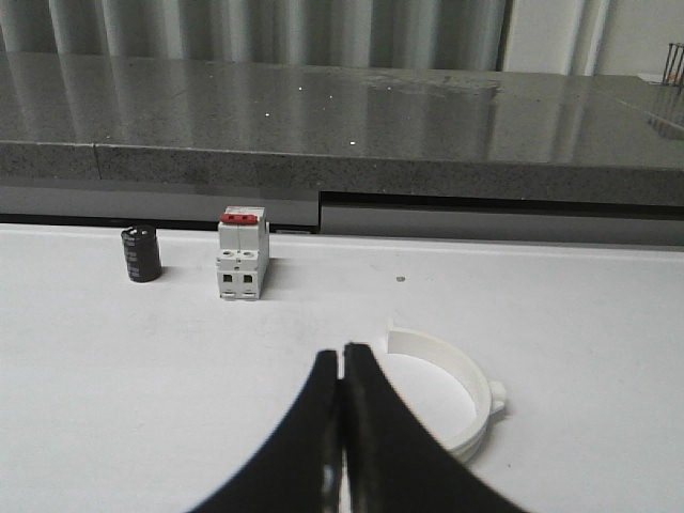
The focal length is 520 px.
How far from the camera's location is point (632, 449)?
0.34 m

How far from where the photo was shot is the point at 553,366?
0.41 metres

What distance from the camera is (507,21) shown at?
1.02 m

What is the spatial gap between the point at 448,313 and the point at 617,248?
0.25 meters

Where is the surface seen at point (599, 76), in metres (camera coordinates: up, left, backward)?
(0.332, -0.516, -1.052)

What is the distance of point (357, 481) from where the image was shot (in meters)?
0.09

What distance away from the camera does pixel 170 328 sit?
434 millimetres

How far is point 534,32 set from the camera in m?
1.02

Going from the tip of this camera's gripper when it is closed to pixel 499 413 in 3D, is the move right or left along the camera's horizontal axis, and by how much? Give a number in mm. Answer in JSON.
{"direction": "right", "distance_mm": 107}

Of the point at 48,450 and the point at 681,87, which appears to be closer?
the point at 48,450

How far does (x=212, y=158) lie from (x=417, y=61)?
2.031ft

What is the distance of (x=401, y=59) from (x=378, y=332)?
2.469 feet

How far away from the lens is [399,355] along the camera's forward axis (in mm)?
411

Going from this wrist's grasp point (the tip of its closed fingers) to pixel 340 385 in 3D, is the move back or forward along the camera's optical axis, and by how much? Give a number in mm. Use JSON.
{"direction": "back", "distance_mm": 20}

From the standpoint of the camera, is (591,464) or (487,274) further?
(487,274)

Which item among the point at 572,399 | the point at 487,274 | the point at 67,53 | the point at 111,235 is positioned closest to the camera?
the point at 572,399

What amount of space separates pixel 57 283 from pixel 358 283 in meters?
0.28

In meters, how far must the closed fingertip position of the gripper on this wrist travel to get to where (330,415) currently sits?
0.03

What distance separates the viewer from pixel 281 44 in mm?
1039

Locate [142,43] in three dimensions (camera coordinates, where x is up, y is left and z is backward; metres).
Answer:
(0.397, 0.387, -1.049)

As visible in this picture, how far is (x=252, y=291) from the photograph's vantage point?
0.47 meters

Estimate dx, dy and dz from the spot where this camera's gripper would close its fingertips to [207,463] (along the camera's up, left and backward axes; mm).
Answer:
(-98, 81, -199)

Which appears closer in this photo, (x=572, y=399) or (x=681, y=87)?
(x=572, y=399)

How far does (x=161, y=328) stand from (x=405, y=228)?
0.29 metres

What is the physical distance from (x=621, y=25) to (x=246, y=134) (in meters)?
0.84

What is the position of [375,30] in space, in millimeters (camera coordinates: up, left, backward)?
(404, -70, -1000)

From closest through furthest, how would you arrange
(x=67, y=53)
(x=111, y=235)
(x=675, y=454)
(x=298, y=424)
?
(x=298, y=424), (x=675, y=454), (x=111, y=235), (x=67, y=53)
